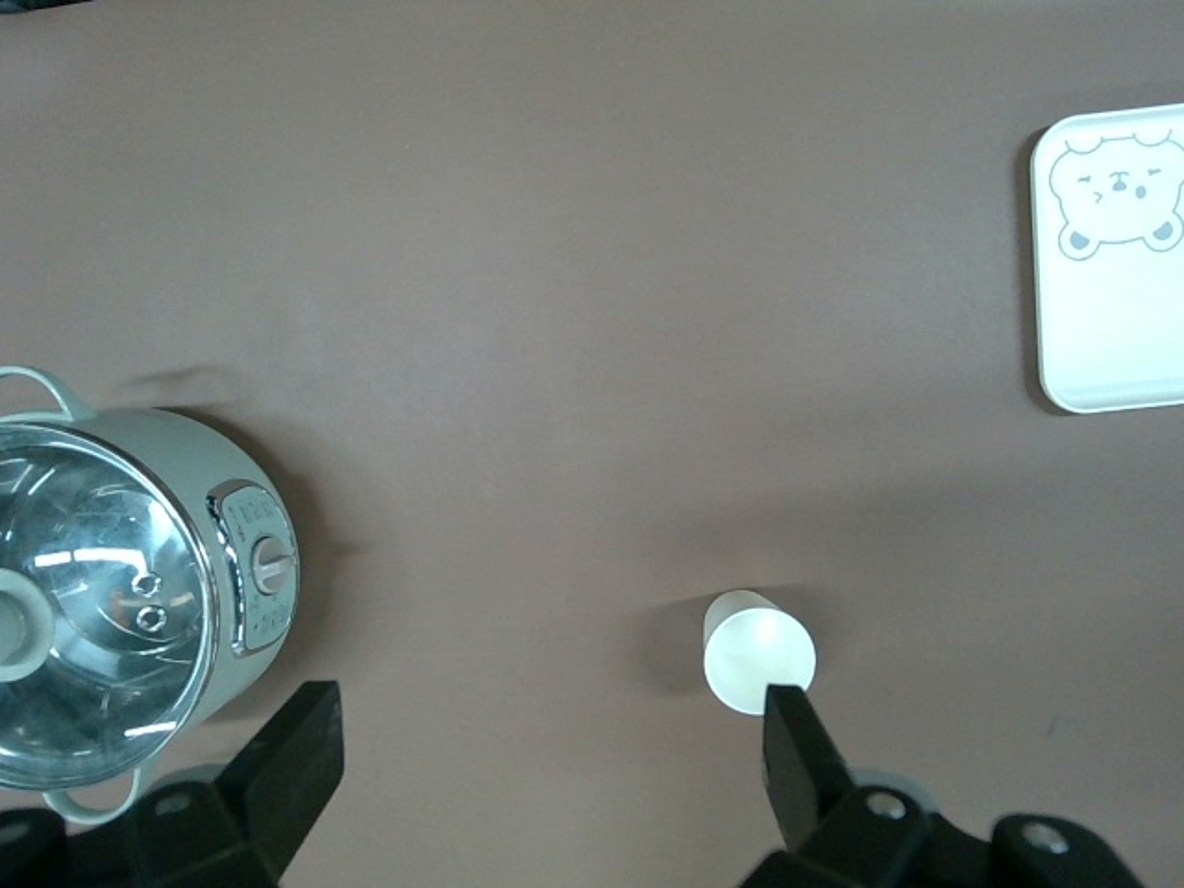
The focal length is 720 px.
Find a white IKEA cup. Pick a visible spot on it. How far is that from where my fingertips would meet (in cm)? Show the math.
Where the fingertips would meet: at (552, 723), depth ≈ 16.4 cm
White IKEA cup: at (759, 648), depth ≈ 49.8 cm
Forward = object depth − fingertip depth = 49.8 − 16.4 = 33.4 cm
Right of the fingertips ≈ 12.3 cm
Down from the fingertips ≈ 7.4 cm
Straight-line distance = √(forward² + right² + down²) = √(33.4² + 12.3² + 7.4²) = 36.4 cm
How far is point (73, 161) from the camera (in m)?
0.562
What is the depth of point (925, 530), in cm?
56.8
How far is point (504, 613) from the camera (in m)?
0.585
